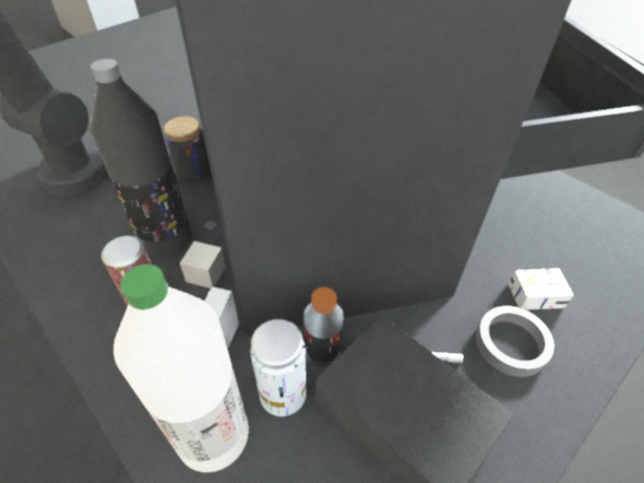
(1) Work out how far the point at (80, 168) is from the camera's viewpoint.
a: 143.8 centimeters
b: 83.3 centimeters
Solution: b
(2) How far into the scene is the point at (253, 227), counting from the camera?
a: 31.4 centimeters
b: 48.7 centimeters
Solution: b
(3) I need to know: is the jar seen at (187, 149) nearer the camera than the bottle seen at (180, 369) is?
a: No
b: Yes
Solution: a
